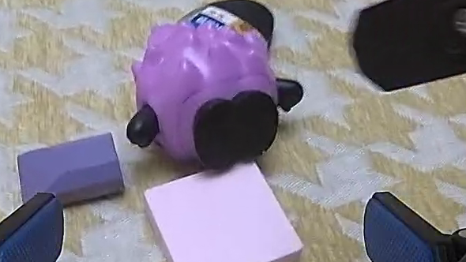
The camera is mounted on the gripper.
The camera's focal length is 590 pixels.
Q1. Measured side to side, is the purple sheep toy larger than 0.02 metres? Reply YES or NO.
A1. YES.

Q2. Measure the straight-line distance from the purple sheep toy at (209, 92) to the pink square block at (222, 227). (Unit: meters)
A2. About 0.045 metres.

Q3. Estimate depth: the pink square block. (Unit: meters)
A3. About 0.187 metres.

